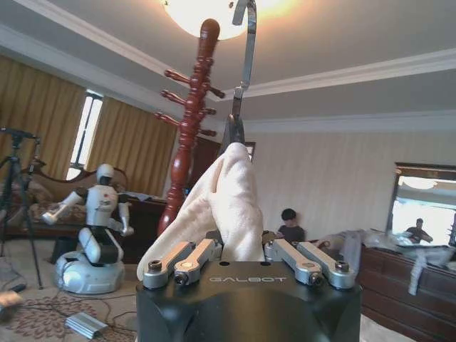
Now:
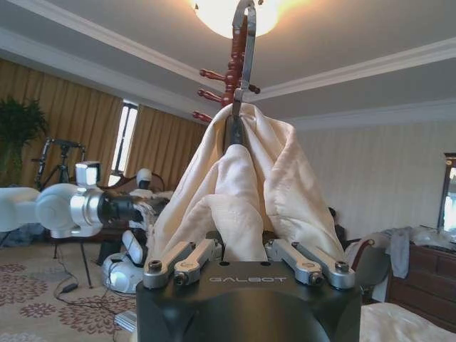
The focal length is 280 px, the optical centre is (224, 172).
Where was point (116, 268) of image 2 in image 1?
[71, 267]
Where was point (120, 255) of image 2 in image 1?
[75, 253]
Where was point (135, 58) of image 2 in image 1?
[101, 47]
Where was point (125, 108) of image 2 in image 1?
[89, 98]
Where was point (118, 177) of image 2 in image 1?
[78, 171]
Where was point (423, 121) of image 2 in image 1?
[379, 131]
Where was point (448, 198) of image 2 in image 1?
[397, 202]
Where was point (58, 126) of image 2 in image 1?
[11, 113]
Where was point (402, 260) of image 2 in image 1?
[354, 261]
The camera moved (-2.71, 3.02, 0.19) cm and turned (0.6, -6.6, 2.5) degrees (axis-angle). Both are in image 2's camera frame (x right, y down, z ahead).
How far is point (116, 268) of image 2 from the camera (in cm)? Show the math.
Same point in image 1: (71, 267)
Lens distortion: small
Corrected for the turn = (71, 267) rotated by (-0.6, 6.6, -2.5) degrees = (114, 271)
Parallax in y = 271 − 268 = 3 px, too small to triangulate
Depth ≈ 245.2 cm
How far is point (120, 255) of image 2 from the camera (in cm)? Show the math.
Same point in image 1: (75, 253)
Lens distortion: small
Corrected for the turn = (75, 253) rotated by (-0.6, 6.6, -2.5) degrees = (117, 257)
Parallax in x = 117 − 120 = -3 px, too small to triangulate
Depth ≈ 265.5 cm
